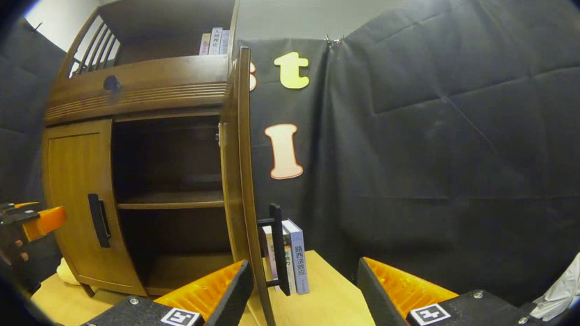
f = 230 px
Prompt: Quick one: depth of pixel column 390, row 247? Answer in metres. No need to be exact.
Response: About 0.68 m from the camera.

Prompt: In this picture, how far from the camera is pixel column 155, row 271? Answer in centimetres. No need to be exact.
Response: 52 cm from the camera.

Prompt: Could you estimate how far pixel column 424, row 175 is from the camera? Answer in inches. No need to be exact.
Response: 24 in from the camera.

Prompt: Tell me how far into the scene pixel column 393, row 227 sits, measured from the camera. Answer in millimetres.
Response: Around 679 mm.

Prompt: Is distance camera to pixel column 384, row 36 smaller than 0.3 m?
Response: No.

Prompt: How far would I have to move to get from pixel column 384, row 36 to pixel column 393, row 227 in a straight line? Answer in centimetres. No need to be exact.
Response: 89 cm

